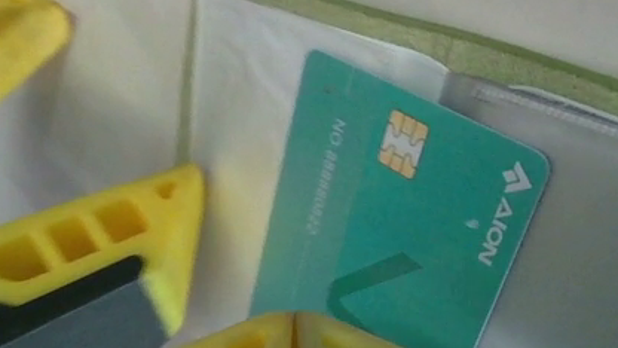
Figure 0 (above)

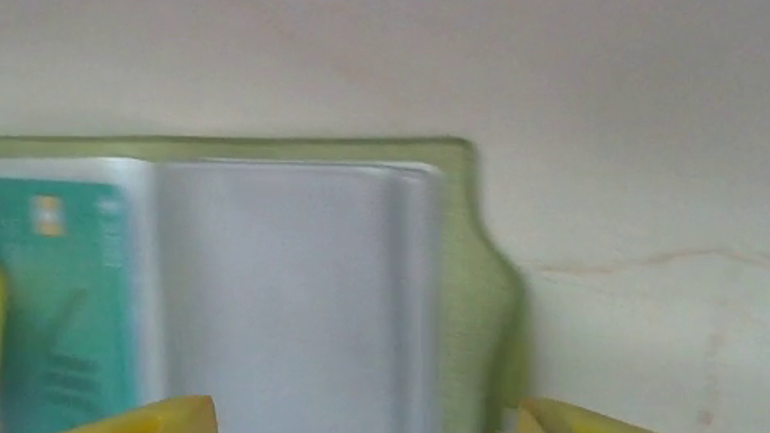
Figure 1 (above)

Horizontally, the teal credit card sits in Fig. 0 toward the right.
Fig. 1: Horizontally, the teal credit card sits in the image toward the left.
